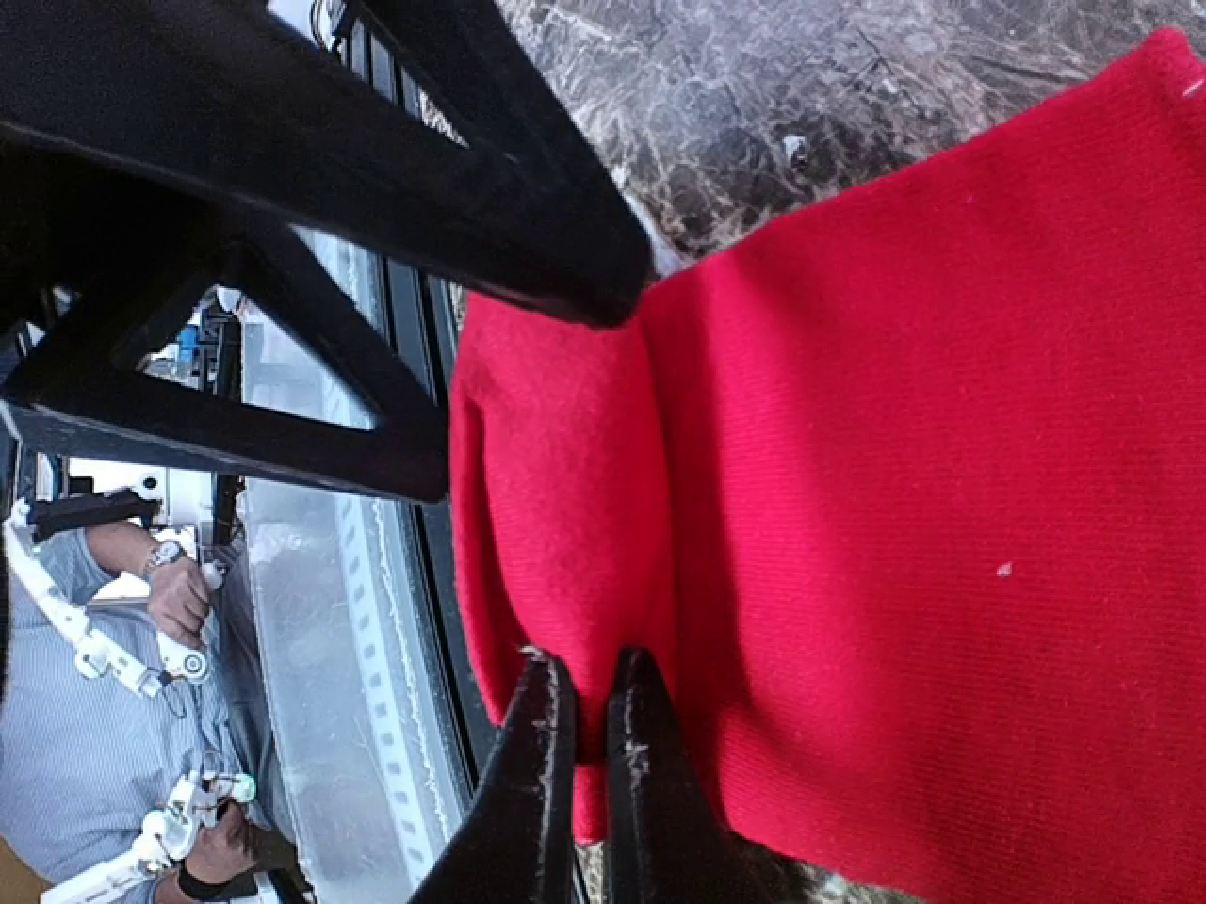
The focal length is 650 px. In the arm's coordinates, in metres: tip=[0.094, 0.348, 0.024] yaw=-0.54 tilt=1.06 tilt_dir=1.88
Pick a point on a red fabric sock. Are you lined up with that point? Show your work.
Red fabric sock: at (877, 471)
Where the gripper would land, going straight down: (665, 664)
Offset right in the image ≈ 0.032 m
Offset up in the image ≈ 0.028 m
Image right, in the arm's axes = (cos(yaw), sin(yaw)) = (cos(-0.54), sin(-0.54)) = (0.858, -0.514)
Image up, in the arm's axes = (-sin(yaw), cos(yaw)) = (0.514, 0.858)
Move = offset right × image right + offset up × image up = 0.032 × (0.858, -0.514) + 0.028 × (0.514, 0.858) = (0.042, 0.008) m
New position = tip + move = (0.094, 0.348) + (0.042, 0.008) = (0.136, 0.356) m
Distance to move = √(0.042² + 0.008²) = 0.043 m
Lined up (within 0.02 m)? 0.043 ≥ 0.02, so no
